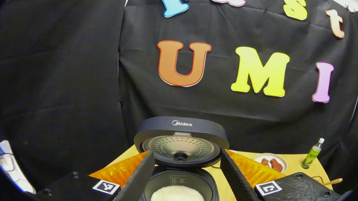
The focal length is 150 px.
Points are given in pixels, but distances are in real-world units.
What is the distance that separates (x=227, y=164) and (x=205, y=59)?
0.70 meters

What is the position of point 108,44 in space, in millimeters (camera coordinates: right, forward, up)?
(-441, 728, 372)

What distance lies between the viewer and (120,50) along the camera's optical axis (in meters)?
0.83

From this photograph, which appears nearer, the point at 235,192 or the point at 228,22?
the point at 235,192

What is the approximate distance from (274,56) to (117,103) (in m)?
1.03

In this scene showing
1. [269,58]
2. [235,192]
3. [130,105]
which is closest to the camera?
[235,192]

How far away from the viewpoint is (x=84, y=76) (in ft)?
2.19

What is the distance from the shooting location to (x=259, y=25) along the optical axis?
0.60 meters

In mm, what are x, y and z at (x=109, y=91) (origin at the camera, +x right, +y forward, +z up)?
(-442, 833, 58)

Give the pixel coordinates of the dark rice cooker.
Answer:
[181,198]

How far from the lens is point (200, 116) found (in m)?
0.81

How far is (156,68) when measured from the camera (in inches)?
32.11

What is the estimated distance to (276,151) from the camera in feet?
2.42

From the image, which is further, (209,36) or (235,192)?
(209,36)

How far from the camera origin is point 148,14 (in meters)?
0.75

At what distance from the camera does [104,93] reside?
0.81 metres

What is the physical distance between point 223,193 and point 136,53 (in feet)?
3.07

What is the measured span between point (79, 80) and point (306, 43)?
1.36m
